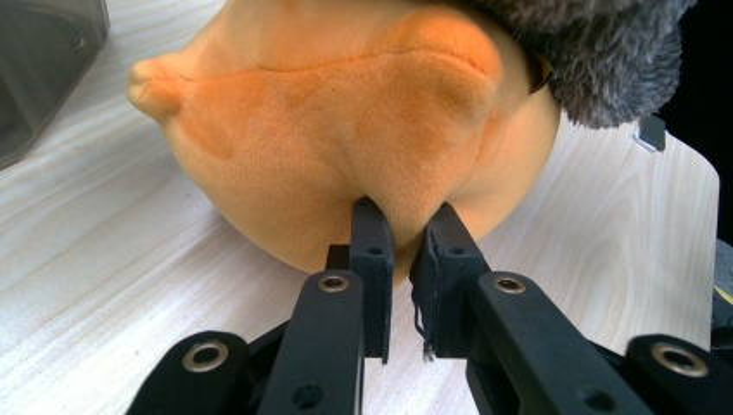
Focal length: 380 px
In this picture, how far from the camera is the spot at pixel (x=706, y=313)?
8.4 in
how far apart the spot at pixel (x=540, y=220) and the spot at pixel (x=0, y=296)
9.7 in
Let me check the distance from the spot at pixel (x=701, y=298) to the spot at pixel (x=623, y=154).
4.5 in
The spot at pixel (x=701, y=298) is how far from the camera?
8.6 in
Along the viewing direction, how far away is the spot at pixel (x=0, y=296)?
5.1 in
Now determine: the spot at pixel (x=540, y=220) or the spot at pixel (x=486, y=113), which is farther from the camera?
The spot at pixel (x=540, y=220)
